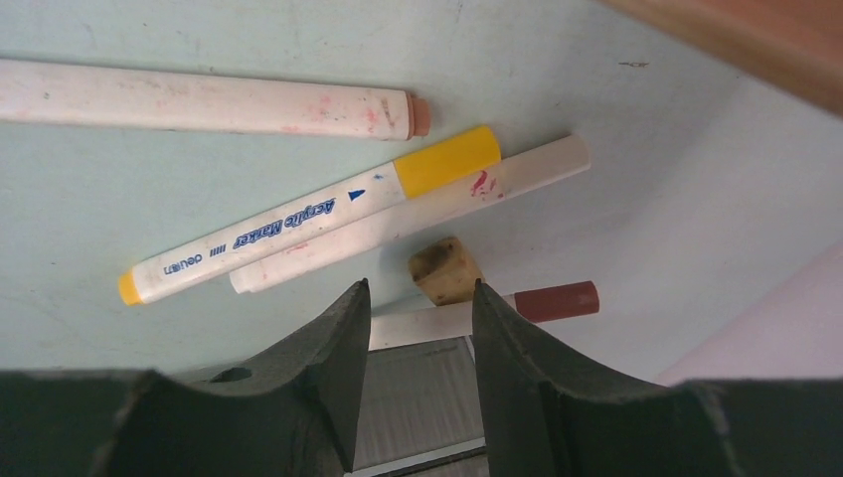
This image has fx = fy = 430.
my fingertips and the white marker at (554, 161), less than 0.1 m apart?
Yes
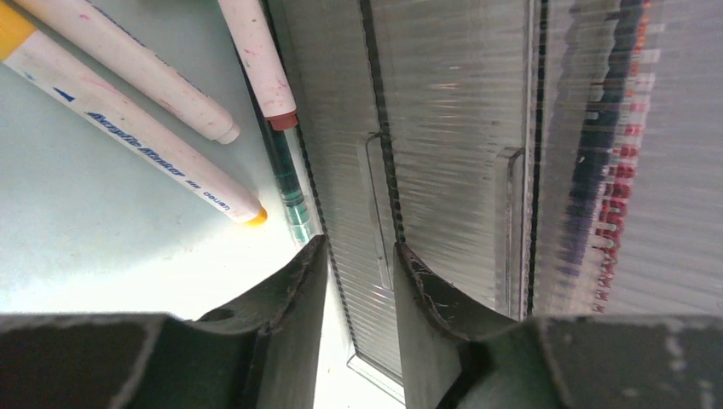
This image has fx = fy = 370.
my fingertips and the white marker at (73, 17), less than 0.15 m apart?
Yes
